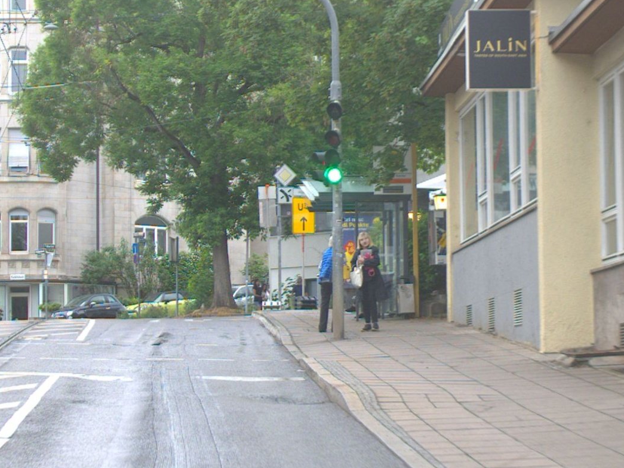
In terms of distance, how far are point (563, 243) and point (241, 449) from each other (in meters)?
11.3

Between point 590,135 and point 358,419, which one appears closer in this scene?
point 358,419

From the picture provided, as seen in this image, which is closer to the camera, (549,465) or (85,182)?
(549,465)

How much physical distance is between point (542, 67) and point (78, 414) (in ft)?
32.1

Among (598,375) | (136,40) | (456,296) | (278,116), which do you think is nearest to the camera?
(598,375)

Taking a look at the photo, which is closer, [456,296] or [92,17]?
[456,296]

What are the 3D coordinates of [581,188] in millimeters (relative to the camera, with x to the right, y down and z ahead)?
(3345, -552, 25655)

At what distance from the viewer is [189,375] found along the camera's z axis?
2355 centimetres

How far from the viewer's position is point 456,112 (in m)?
38.5

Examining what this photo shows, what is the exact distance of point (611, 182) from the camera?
1010 inches

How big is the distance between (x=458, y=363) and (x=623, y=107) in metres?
3.80

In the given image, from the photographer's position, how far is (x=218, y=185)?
233ft

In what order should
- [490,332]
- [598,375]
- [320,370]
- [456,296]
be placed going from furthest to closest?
[456,296]
[490,332]
[320,370]
[598,375]

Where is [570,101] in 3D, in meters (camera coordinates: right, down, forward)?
(3.22, -1.64, 25.71)

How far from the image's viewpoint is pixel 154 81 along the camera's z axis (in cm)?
6979

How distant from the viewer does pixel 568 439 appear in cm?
1550

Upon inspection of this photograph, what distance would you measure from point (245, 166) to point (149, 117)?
6090 mm

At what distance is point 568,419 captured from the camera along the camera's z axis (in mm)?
17138

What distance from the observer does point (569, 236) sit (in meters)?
25.6

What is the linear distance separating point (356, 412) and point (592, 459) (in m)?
5.03

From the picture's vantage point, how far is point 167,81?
224 ft

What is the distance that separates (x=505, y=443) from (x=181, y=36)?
54.6 meters

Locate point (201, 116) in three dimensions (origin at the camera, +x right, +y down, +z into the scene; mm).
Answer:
(-3703, -3917, 68579)
